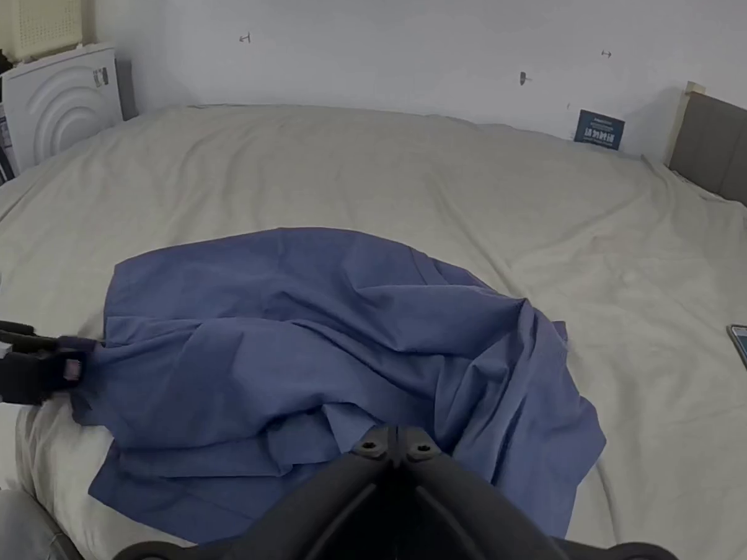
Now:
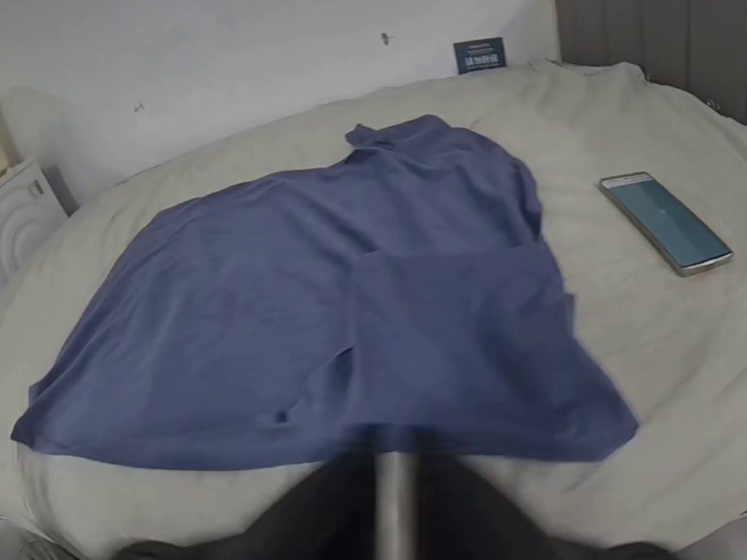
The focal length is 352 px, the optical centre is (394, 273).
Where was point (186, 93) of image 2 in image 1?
[303, 45]
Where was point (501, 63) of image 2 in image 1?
[615, 146]
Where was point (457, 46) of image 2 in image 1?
[583, 114]
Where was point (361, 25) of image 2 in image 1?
[504, 56]
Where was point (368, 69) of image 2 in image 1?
[494, 101]
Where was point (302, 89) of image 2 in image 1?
[423, 92]
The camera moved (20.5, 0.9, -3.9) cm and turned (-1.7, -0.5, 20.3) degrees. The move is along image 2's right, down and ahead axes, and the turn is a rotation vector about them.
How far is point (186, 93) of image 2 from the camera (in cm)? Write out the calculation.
In image 1: (303, 45)
Lens distortion: too large to triangulate
Depth by eye ≈ 104.6 cm
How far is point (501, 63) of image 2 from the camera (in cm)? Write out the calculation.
In image 1: (615, 146)
Lens distortion: too large to triangulate
Depth by eye ≈ 106.1 cm
